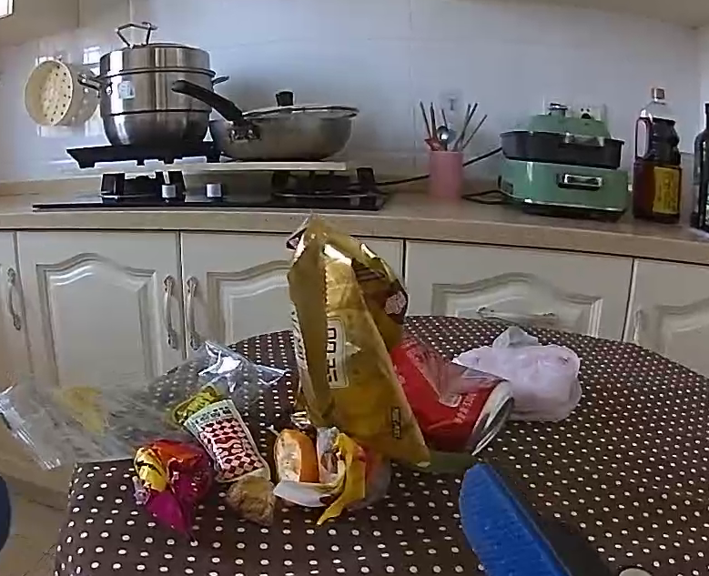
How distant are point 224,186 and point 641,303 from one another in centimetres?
82.6

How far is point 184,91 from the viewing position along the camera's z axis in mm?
913

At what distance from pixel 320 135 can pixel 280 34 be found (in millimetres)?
481

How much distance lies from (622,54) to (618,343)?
1.077m

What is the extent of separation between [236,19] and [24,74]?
78.4cm

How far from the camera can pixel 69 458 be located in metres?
0.271

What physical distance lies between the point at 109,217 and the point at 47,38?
39.67 inches

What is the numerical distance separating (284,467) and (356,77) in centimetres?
129.9

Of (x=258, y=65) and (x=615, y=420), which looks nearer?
(x=615, y=420)

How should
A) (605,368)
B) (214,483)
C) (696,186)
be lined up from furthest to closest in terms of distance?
(696,186) > (605,368) > (214,483)

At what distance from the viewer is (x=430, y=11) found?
1.364m

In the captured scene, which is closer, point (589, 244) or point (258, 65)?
point (589, 244)

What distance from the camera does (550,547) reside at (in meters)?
0.087

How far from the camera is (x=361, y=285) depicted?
26.8 cm

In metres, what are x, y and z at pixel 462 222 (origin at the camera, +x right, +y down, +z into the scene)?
(0.181, -0.108, 0.920)

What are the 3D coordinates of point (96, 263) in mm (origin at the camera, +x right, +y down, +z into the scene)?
(-512, -53, 1043)

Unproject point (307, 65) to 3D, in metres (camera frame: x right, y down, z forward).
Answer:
(-0.109, -0.600, 1.441)

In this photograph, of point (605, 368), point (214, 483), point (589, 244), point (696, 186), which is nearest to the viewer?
point (214, 483)

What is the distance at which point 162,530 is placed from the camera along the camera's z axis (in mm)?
265

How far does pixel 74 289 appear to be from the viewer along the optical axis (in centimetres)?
106.7

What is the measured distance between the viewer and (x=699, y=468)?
341mm

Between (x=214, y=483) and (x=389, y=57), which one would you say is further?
(x=389, y=57)

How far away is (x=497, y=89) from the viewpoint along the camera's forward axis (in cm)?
138.3
